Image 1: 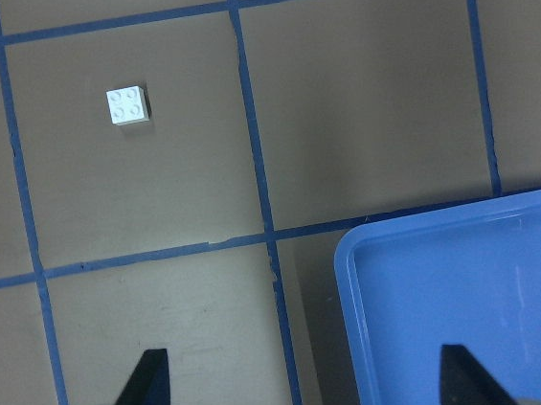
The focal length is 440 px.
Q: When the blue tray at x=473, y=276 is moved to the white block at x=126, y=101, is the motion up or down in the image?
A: Up.
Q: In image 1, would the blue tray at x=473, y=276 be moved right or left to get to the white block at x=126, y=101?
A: Left.
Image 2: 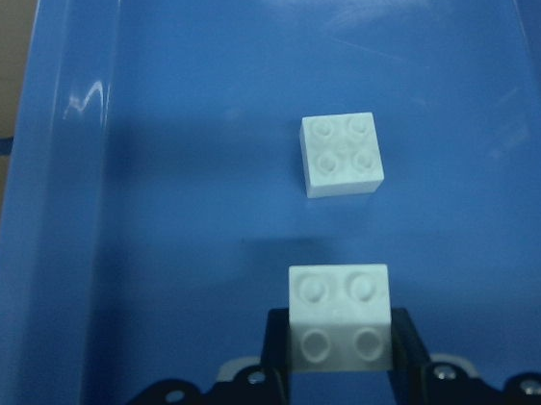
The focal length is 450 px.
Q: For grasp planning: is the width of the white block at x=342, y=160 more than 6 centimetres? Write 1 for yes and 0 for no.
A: 0
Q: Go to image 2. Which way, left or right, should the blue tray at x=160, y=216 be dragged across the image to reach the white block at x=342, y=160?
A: Right.
